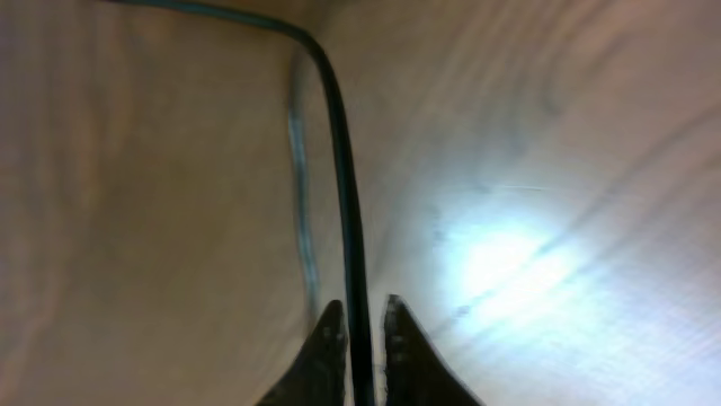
Distance from camera: which is greater, point x=582, y=104 or point x=30, y=196?
point x=30, y=196
For this image, determine the depth of point x=217, y=367. Answer in mm. Just the number.
260
How far back from the lens is point x=629, y=219 (mm)? Just the number.
194
Looking at this photo, is point x=36, y=374 or point x=203, y=210 farther from where the picture was taken?
point x=36, y=374
